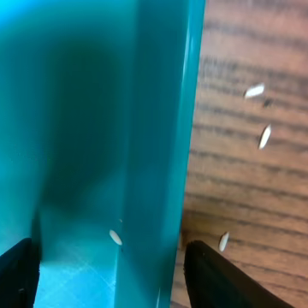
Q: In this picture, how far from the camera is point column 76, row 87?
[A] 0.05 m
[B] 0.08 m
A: B
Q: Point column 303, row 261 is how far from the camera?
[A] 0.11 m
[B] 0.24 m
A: A
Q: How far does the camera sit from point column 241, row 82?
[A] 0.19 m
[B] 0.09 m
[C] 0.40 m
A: B
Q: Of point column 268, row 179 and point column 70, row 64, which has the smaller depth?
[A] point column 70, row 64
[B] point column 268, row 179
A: A
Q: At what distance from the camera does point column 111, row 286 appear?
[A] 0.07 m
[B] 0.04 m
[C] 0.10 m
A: C
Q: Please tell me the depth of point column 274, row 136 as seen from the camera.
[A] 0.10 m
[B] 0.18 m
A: A
